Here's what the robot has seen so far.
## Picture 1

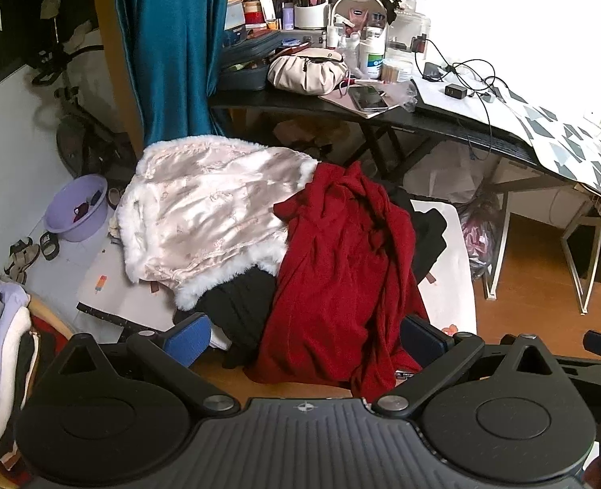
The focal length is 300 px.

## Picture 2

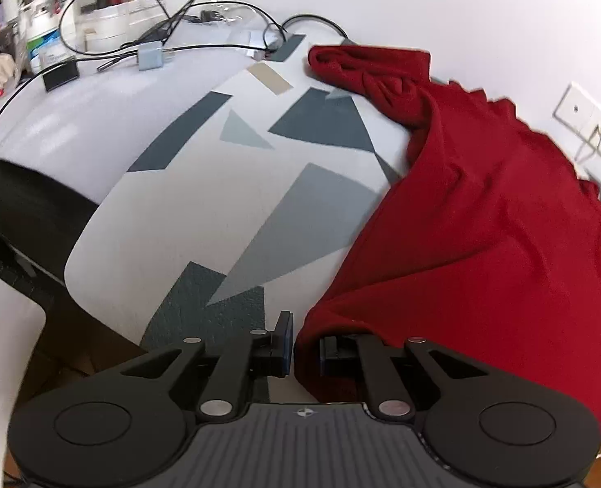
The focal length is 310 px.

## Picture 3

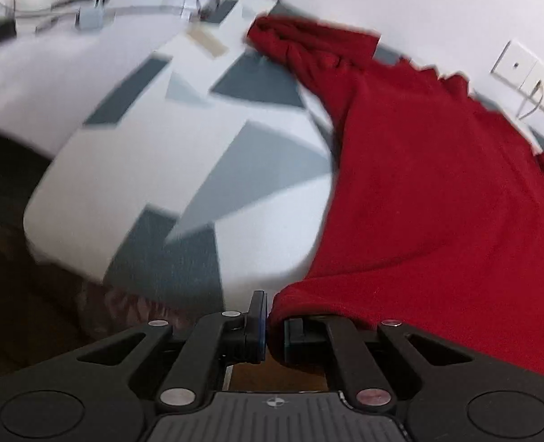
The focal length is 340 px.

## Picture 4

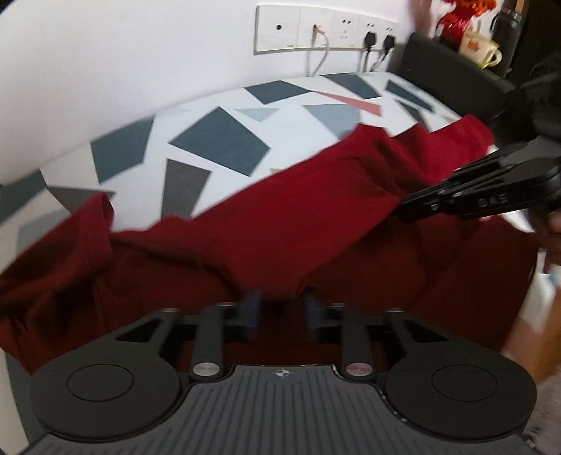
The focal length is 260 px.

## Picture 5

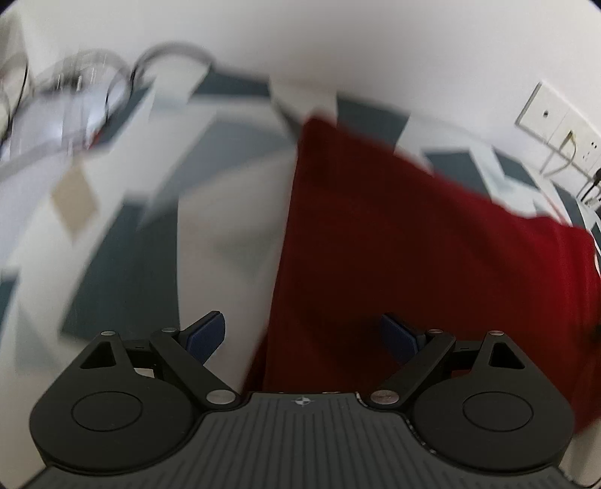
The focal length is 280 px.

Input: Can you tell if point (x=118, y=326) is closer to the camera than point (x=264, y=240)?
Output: yes
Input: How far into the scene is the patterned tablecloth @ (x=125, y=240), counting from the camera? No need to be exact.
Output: 0.19 m.
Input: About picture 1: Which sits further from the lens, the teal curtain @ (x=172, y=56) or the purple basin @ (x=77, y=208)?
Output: The purple basin is deeper.
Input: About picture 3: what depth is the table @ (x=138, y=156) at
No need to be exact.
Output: It's about 0.25 m away.
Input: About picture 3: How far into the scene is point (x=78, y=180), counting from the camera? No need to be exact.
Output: It's 0.22 m away.
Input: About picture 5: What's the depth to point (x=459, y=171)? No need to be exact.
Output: 0.30 m, roughly.
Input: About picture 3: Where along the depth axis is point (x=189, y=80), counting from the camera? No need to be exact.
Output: 0.33 m from the camera.
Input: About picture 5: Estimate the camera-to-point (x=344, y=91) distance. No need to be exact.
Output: Point (x=344, y=91) sits about 0.34 m away.
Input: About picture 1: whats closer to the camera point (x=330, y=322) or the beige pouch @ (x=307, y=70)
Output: Point (x=330, y=322), it seems.
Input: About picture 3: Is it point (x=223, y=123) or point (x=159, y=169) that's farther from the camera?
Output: Point (x=223, y=123) is the farther one.
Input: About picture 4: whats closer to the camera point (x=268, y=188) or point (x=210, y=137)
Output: The closer one is point (x=268, y=188).
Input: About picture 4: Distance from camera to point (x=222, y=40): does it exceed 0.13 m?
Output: yes
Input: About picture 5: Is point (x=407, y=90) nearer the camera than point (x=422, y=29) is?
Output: no
